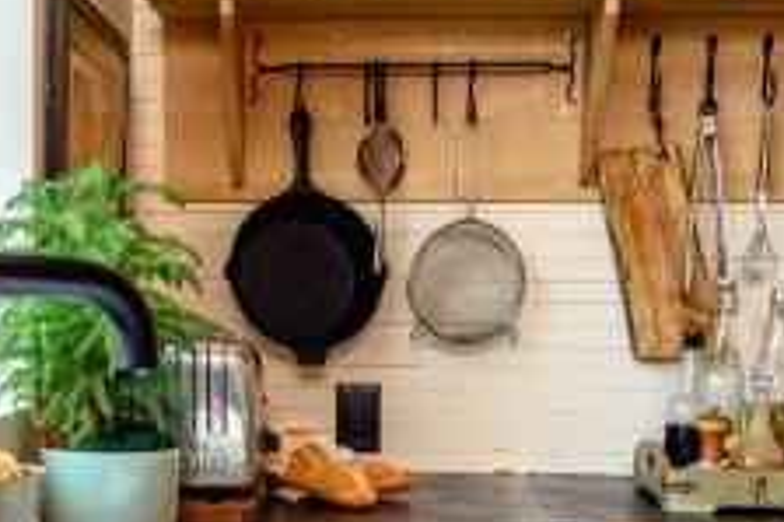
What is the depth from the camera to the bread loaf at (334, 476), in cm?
194.4
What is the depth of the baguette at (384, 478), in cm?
211.8
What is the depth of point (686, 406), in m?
2.283
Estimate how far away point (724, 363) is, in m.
2.303
